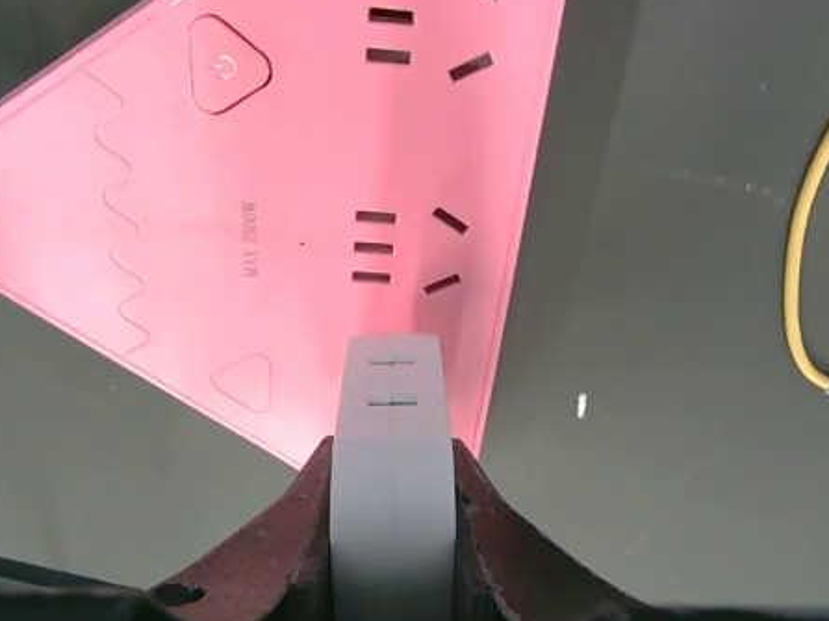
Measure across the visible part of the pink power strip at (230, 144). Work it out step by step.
Physical size: about 9.5 cm
Edge pixels: (1, 102), (526, 200)
Size in the image = sqrt((526 - 1)^2 + (200 - 102)^2) = 534 px
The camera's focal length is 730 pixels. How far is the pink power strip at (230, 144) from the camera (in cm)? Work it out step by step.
Depth = focal length * physical size / size in the image = 730 * 9.5 / 534 = 13.0 cm
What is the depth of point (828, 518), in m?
0.198
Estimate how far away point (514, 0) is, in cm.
11.9
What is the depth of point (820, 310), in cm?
16.8
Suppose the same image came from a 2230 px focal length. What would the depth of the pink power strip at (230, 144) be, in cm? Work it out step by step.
Depth = focal length * physical size / size in the image = 2230 * 9.5 / 534 = 39.7 cm
